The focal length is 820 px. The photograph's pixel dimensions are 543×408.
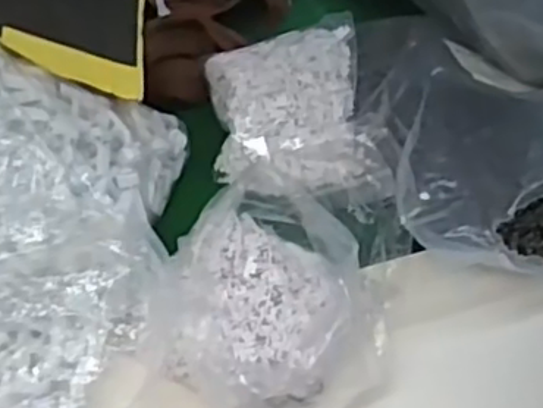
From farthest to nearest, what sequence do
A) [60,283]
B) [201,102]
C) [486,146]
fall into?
[201,102] → [486,146] → [60,283]

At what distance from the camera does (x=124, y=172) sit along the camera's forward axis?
419mm

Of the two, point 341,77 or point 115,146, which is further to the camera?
point 341,77

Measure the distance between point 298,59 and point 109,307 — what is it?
0.617ft

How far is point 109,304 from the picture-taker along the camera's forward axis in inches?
15.12

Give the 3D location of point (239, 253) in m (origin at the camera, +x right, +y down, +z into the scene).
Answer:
(-0.017, 0.026, 0.429)

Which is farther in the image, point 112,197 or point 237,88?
point 237,88

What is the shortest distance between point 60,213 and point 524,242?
0.235m

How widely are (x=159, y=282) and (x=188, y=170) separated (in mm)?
117

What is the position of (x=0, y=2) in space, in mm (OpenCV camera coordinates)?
(-146, -108, 445)

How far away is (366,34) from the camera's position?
50.1 cm

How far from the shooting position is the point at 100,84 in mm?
446

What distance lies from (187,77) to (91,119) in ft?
0.326

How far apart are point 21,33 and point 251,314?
19.4cm

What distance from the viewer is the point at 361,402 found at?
0.388 metres

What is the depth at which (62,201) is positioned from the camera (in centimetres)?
39.0

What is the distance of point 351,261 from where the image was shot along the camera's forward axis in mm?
390

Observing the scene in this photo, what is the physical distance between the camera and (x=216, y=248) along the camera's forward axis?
16.93 inches

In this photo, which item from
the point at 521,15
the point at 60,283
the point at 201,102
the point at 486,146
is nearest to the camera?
the point at 60,283

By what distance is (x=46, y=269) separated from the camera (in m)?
0.382

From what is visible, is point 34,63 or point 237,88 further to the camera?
point 237,88

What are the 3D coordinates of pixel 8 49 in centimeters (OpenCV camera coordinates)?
(-13.6, -8.0, 42.5)

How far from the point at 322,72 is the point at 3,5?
7.02 inches
